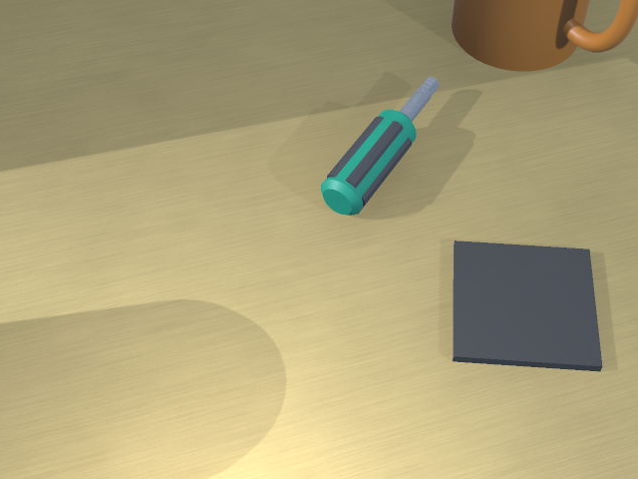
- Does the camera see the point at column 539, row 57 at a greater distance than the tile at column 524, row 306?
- Yes.
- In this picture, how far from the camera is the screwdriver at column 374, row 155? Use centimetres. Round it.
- About 43 centimeters.
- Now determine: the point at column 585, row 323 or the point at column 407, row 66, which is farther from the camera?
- The point at column 407, row 66 is the farther one.
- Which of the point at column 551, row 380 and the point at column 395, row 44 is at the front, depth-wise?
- The point at column 551, row 380.
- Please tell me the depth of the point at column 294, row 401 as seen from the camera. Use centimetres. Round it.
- Its depth is about 38 centimeters.
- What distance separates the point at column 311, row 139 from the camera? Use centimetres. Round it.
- The camera is 47 centimeters from the point at column 311, row 139.
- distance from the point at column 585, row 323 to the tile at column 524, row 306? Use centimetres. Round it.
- Approximately 3 centimeters.
